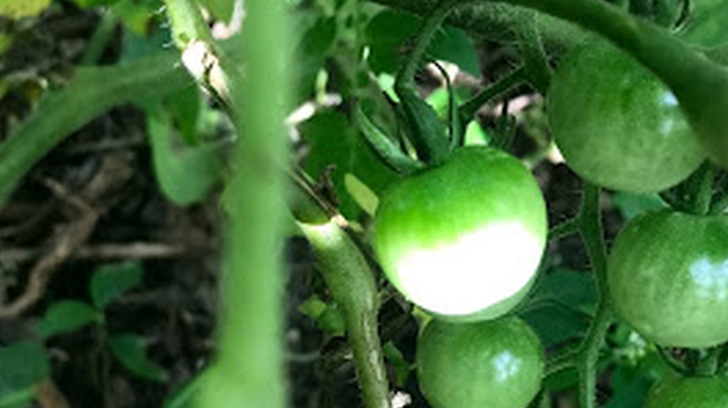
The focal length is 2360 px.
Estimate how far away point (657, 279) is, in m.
0.336
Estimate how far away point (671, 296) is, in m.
0.337
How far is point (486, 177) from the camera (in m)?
0.326
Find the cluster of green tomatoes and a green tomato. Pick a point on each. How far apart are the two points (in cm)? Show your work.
Cluster of green tomatoes: pixel (506, 362), depth: about 35.1 cm
Green tomato: pixel (464, 235), depth: about 32.5 cm
Offset in the image plane: about 1.9 cm
Depth offset = 35.1 - 32.5 = 2.6 cm
Total distance = sqrt(offset in the image plane^2 + depth offset^2) = sqrt(1.9^2 + 2.6^2) = 3.2 cm
